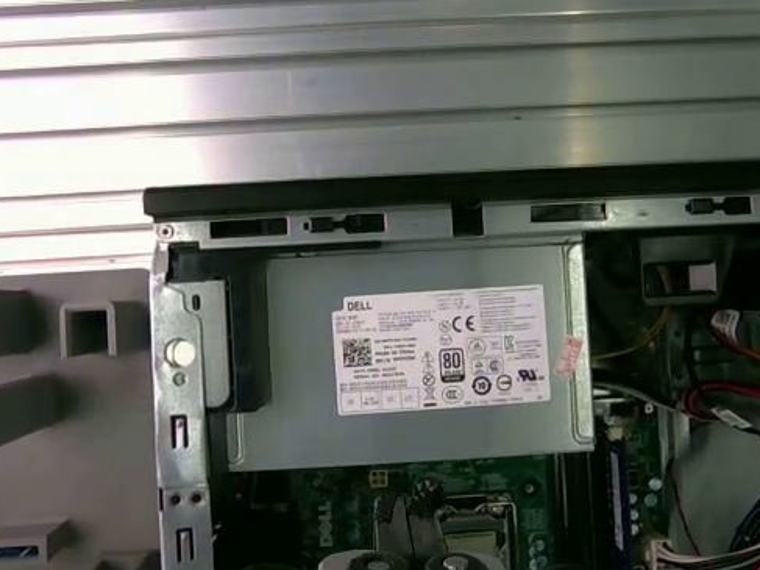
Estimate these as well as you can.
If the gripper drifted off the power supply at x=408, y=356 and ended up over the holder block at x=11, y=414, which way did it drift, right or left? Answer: Left.
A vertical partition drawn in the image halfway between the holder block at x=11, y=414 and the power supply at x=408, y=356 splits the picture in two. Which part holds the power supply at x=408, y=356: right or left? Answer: Right.
